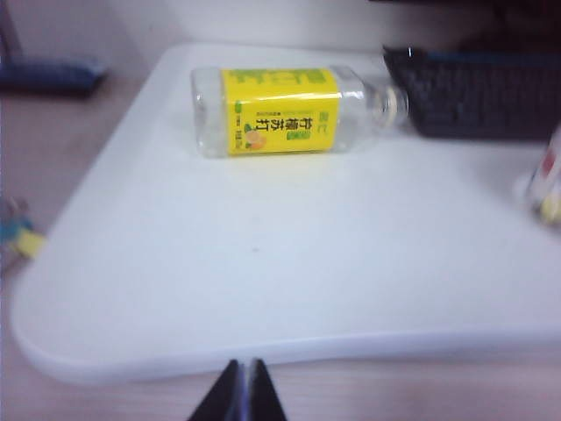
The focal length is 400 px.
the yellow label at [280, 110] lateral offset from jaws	2 mm right
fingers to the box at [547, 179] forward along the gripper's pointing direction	192 mm
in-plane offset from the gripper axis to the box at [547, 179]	188 mm right; 36 mm down
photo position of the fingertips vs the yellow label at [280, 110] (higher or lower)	lower
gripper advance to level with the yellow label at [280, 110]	228 mm
